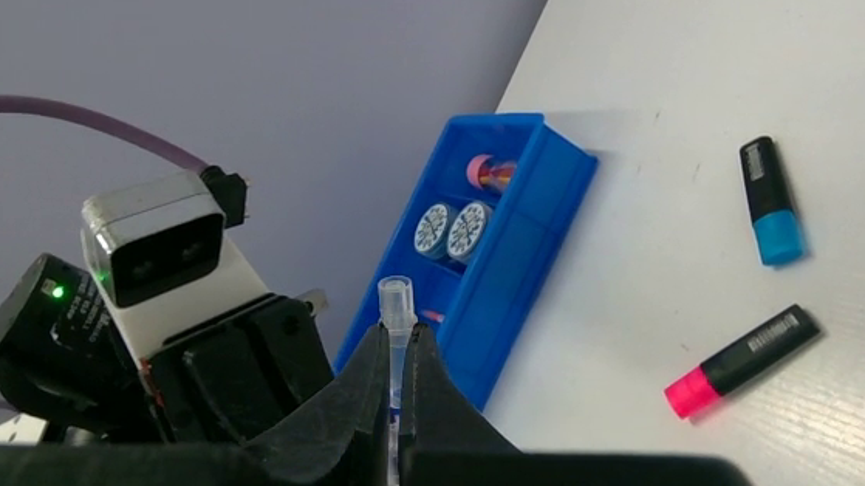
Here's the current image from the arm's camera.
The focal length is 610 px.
Input: For the pink-ended highlighter at pixel (x=780, y=336), is its width over 10 mm?
Output: Yes.
Input: At what distance from the camera does the pink-ended highlighter at pixel (x=780, y=336) appear? A rough figure will do.
Output: 377 mm.
Input: Estimate the true distance between the pink-ended highlighter at pixel (x=780, y=336) and the blue-ended highlighter at pixel (x=780, y=243). A rough figure will do.
Output: 64 mm.
Input: The pink-ended highlighter at pixel (x=780, y=336) length? A rough figure will do.
Output: 103 mm.
Input: Between the blue tray at pixel (x=485, y=297) and the blue-ended highlighter at pixel (x=780, y=243), what's closest to the camera?
Output: The blue-ended highlighter.
